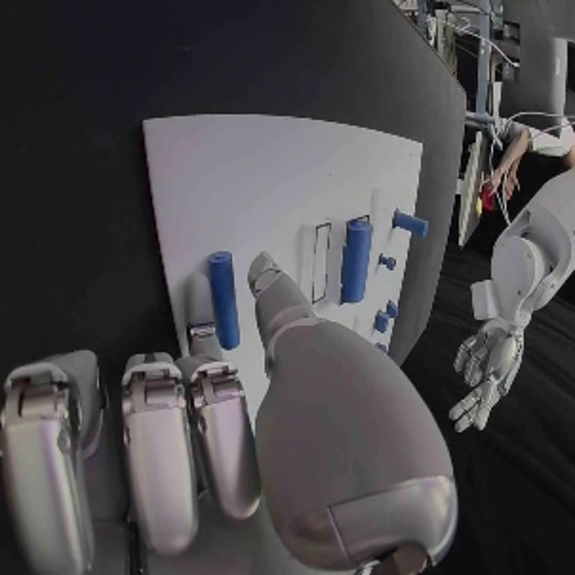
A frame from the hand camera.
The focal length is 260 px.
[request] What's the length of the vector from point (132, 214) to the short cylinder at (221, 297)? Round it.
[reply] Approx. 6 cm
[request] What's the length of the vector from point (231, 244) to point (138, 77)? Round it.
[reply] Approx. 9 cm
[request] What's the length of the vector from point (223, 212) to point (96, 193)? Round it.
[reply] Approx. 7 cm
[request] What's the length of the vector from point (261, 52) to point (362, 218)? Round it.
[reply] Approx. 14 cm
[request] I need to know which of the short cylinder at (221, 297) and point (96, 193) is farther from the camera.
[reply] The short cylinder at (221, 297)
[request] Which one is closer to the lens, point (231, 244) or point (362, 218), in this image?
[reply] Point (231, 244)
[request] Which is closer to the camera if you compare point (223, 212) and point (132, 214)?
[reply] Point (132, 214)
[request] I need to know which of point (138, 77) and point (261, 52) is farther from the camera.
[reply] Point (261, 52)
